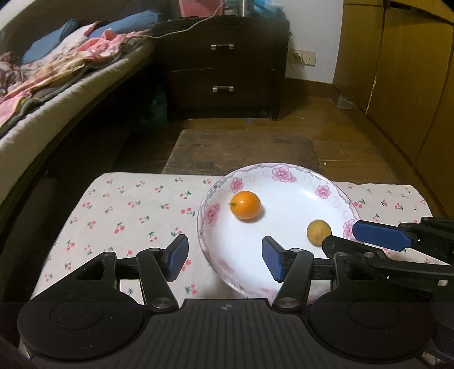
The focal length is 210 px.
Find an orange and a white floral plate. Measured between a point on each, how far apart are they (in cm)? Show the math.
Orange: at (245, 204), depth ≈ 23.5 cm
White floral plate: at (295, 196), depth ≈ 27.1 cm
Gap in the image plane ≈ 7.1 cm
Depth gap = 27.1 - 23.5 = 3.6 cm
Distance = sqrt(gap in the image plane^2 + depth gap^2) = sqrt(7.1^2 + 3.6^2) = 8.0 cm
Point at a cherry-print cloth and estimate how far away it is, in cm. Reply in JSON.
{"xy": [125, 214], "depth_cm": 26.3}
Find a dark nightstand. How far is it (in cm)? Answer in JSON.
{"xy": [224, 68], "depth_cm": 80.1}
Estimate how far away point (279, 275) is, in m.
0.103
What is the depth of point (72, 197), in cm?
31.8
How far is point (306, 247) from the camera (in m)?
0.223
